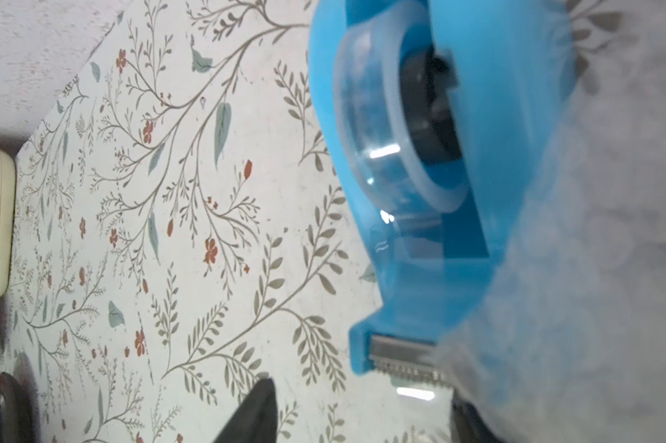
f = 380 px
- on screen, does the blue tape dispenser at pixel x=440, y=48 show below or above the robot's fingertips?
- The blue tape dispenser at pixel x=440, y=48 appears above the robot's fingertips in the 2D image.
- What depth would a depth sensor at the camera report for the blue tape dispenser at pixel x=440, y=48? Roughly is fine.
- 0.07 metres from the camera.
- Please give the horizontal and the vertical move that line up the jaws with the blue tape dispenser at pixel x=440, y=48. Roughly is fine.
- 0.01 metres to the right and 0.08 metres up.
